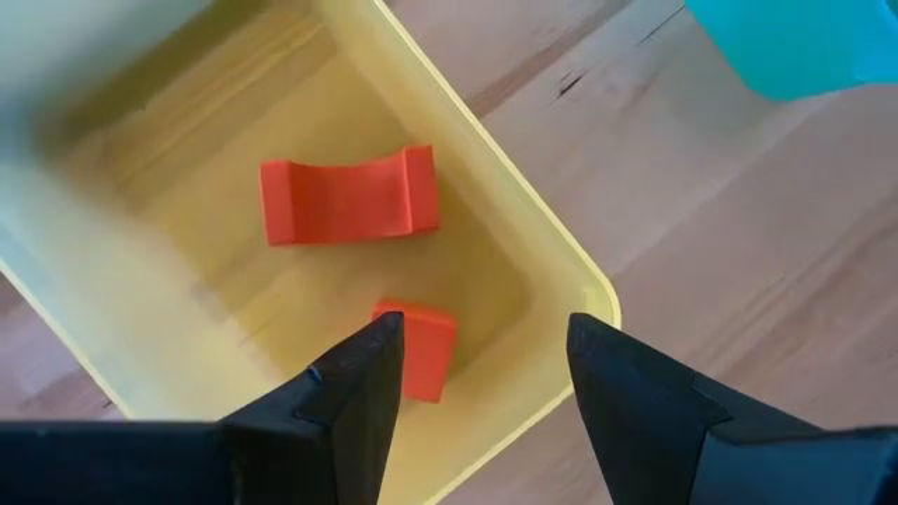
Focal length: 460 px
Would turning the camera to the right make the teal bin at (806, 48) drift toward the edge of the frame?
No
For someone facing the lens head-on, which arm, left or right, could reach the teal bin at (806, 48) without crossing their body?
Left
